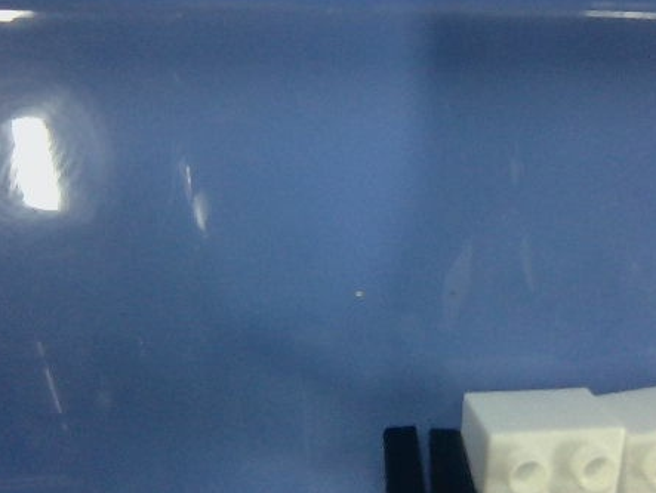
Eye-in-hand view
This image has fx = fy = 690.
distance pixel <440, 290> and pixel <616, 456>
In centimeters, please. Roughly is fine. 5cm
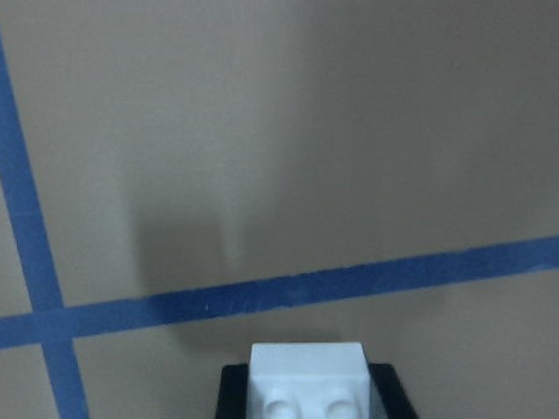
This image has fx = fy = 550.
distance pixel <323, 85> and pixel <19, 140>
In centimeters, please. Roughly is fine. 9cm
